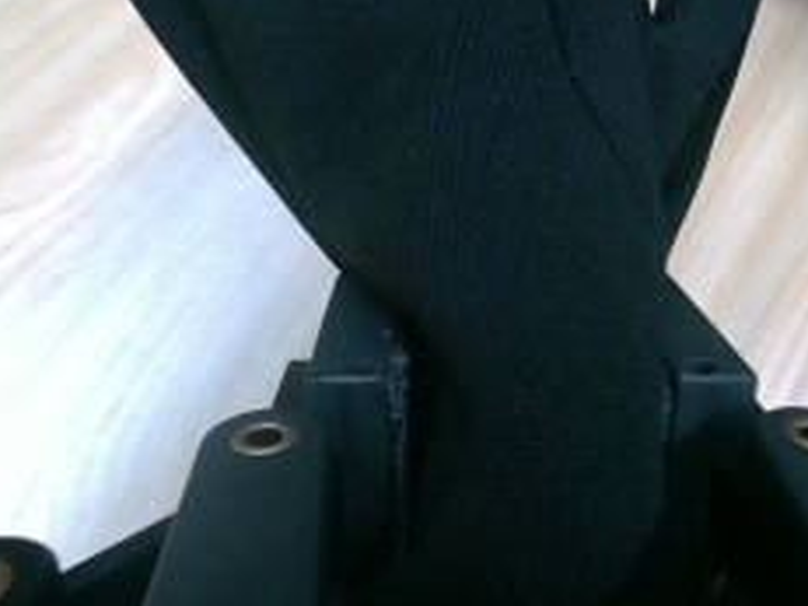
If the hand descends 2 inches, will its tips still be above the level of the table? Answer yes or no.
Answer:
Yes.
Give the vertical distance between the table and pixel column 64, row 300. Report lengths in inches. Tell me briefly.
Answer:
Its height is 0.0 inches.
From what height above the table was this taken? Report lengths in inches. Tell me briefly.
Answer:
It's 8.4 inches up.
